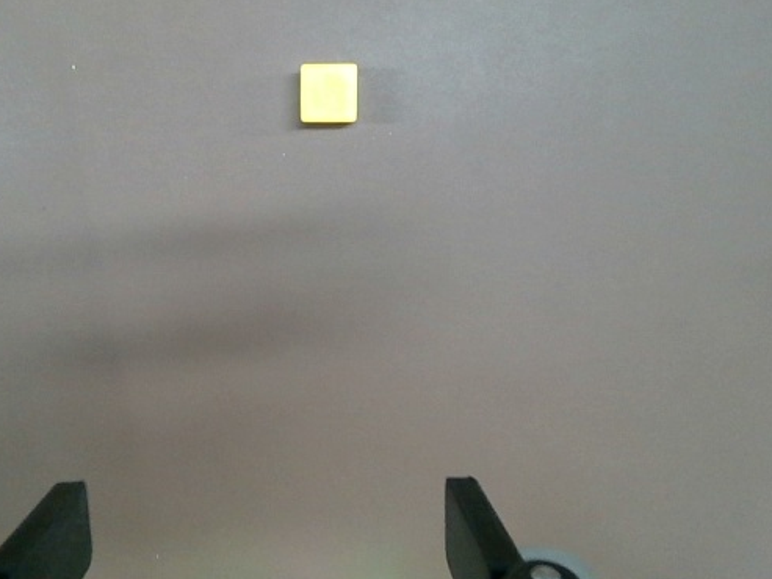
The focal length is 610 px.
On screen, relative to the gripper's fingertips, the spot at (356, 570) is lower.
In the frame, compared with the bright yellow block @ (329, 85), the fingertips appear lower.
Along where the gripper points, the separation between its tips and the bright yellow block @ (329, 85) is 39.5cm.
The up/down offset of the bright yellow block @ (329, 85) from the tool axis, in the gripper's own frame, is 17.7cm up.
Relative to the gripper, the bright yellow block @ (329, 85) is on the right.
